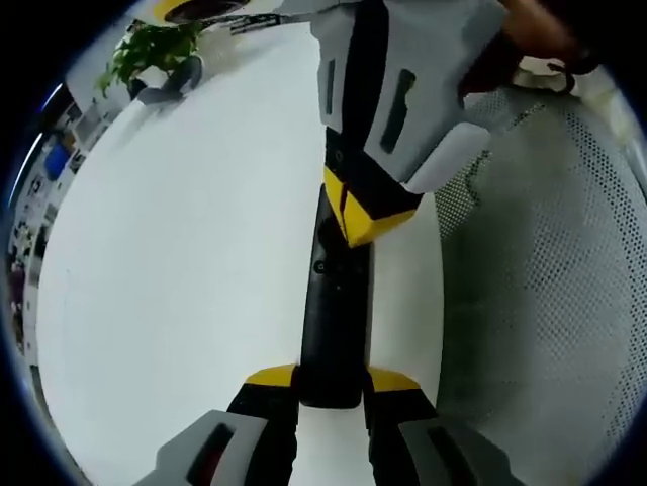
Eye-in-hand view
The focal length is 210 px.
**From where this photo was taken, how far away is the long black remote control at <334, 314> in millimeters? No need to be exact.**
125 mm

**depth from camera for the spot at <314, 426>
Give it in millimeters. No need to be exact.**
114 mm

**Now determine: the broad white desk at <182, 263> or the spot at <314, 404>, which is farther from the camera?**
The broad white desk at <182, 263>

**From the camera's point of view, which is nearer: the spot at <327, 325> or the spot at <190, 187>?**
The spot at <327, 325>

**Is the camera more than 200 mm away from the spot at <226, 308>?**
No

